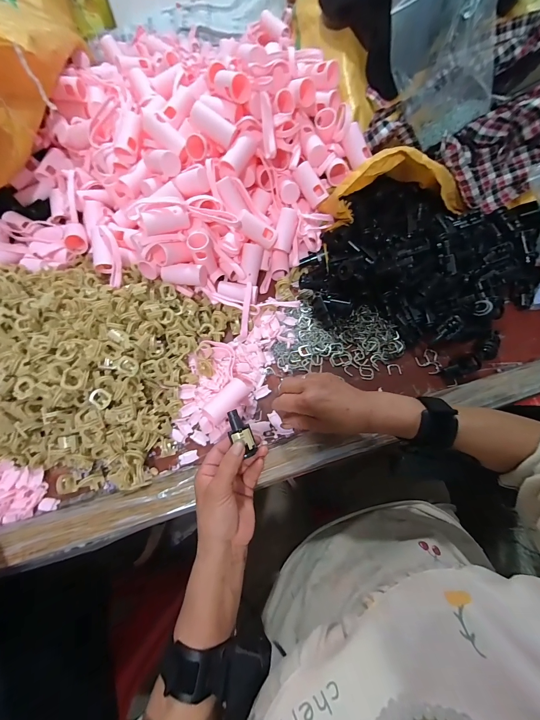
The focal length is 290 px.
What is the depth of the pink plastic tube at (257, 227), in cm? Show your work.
Endpoints: (238, 215), (274, 242)
Real size ≈ 6.9 cm
Size in the image = √((274 − 238)² + (242 − 215)²) = 45 px
Distance from the camera = focal length × real size / size in the image = 290 × 6.9 / 45 = 44.5 cm
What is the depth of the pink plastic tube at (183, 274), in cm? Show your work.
Endpoints: (160, 272), (207, 276)
Real size ≈ 7.1 cm
Size in the image = √((207 − 160)² + (276 − 272)²) = 47 px
Distance from the camera = focal length × real size / size in the image = 290 × 7.1 / 47 = 43.8 cm
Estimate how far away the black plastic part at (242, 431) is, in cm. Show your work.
Endpoints: (230, 410), (250, 457)
Real size ≈ 5.6 cm
Size in the image = √((250 − 230)² + (457 − 410)²) = 51 px
Distance from the camera = focal length × real size / size in the image = 290 × 5.6 / 51 = 31.8 cm
